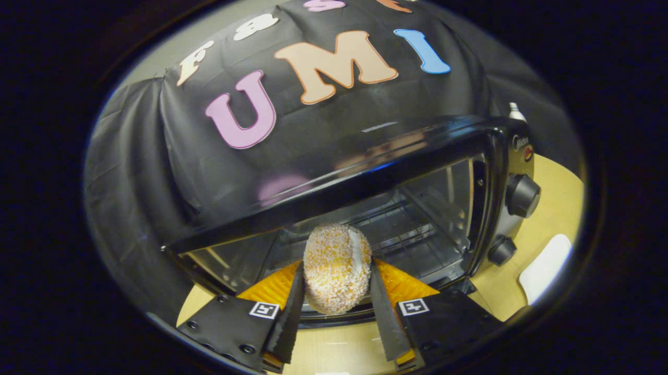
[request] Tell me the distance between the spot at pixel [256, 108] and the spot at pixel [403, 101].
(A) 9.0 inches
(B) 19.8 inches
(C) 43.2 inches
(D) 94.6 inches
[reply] (B)
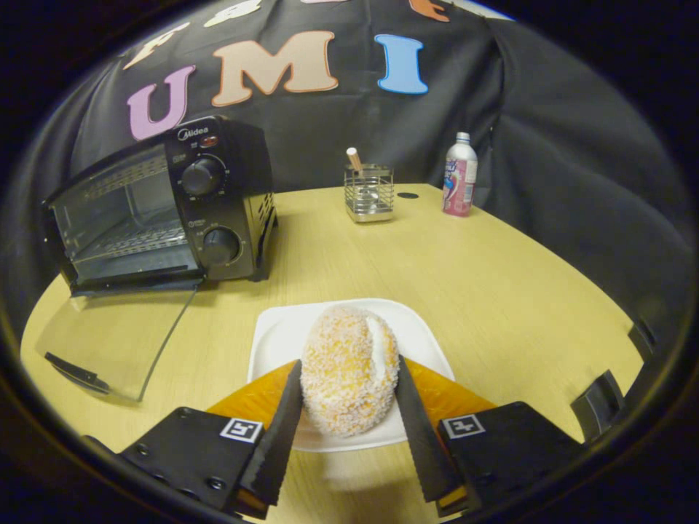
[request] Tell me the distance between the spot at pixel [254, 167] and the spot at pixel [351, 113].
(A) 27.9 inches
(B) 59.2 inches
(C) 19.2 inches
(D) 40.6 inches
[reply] (C)
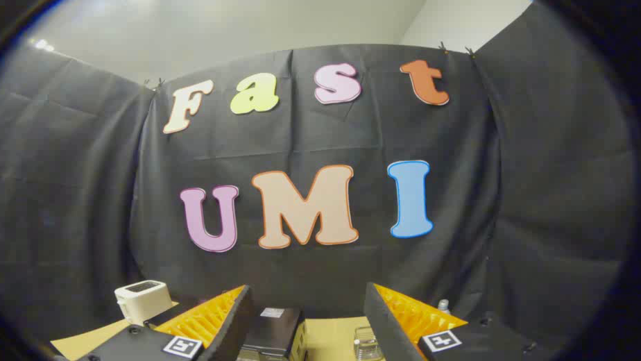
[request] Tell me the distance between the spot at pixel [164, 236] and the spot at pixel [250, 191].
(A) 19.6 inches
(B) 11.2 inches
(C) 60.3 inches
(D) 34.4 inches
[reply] (A)
